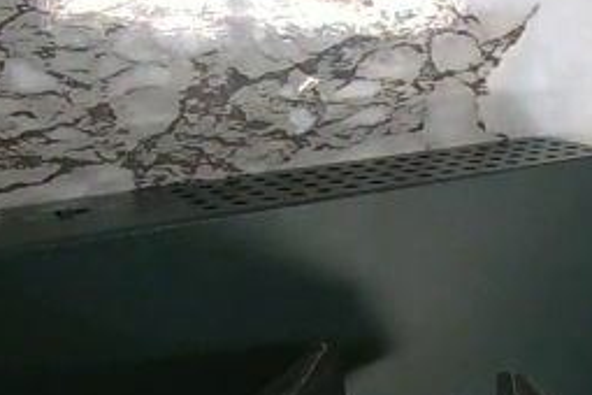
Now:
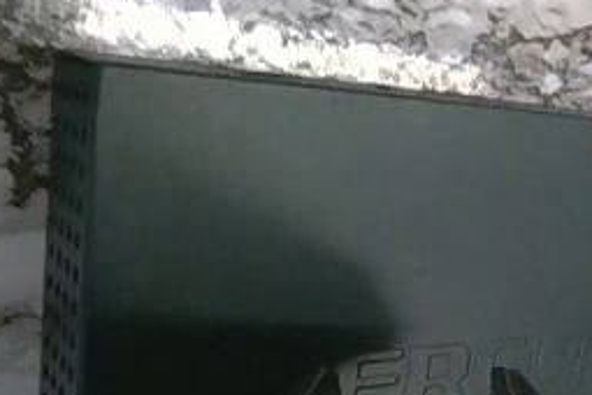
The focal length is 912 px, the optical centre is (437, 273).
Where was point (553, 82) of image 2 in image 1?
[303, 119]
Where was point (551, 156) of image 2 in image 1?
[262, 235]
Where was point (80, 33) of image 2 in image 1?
out of view
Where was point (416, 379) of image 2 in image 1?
out of view
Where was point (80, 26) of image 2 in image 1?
out of view
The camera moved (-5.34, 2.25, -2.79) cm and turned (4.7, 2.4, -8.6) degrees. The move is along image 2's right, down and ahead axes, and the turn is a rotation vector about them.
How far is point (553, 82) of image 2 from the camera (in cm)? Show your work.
In image 1: (303, 119)
Lens distortion: small
Without the rotation = (303, 119) rotated by (-4.7, -2.4, 8.6) degrees = (284, 173)
Parallax in x = 284 - 553 = -269 px
Pixels from centre = 284 - 437 = -153 px
Depth = (focal length · move right - pixels from centre · move ahead) / parallax = (912 · (-5.34) - (-153) · (-2.79)) / (-269) = (-4870.08 - 426.87) / (-269) = -5296.95 / (-269) = 19.7 cm
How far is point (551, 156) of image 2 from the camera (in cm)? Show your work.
In image 1: (262, 235)
Lens distortion: small
Without the rotation = (262, 235) rotated by (-4.7, -2.4, 8.6) degrees = (225, 281)
Parallax in x = 225 - 551 = -326 px
Pixels from centre = 225 - 437 = -212 px
Depth = (focal length · move right - pixels from centre · move ahead) / parallax = (912 · (-5.34) - (-212) · (-2.79)) / (-326) = (-4870.08 - 591.48) / (-326) = -5461.56 / (-326) = 16.8 cm
